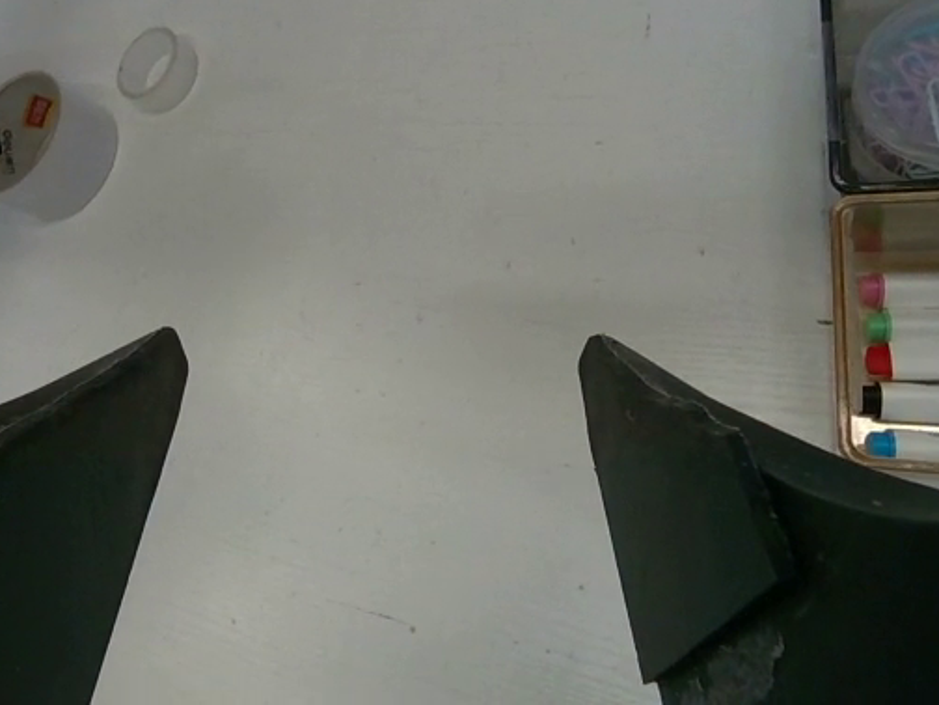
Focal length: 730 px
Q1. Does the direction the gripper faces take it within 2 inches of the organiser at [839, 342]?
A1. No

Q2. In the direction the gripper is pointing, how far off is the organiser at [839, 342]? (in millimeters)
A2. 38 millimeters forward.

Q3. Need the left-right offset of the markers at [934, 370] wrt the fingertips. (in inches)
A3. I'd say 7.0 inches right.

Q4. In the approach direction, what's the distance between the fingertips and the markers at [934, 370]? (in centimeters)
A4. 4.4 centimeters.

